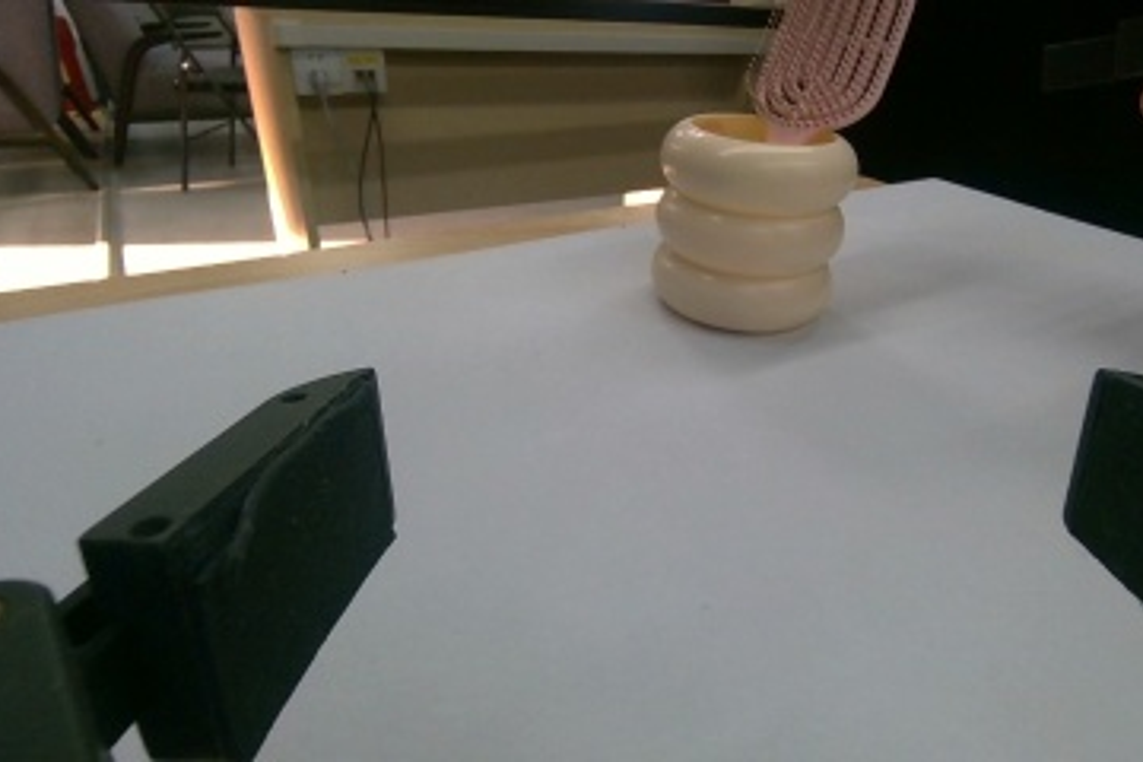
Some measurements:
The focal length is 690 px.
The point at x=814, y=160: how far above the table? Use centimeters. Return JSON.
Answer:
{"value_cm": 9.3}
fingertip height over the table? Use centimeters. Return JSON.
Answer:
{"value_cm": 10.8}
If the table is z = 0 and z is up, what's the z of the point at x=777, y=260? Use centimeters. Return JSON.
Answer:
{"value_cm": 4.4}
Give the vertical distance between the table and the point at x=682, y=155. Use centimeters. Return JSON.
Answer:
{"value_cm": 8.7}
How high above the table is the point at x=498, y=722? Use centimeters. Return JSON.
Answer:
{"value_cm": 0.0}
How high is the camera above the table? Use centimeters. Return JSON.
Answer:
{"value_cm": 16.7}
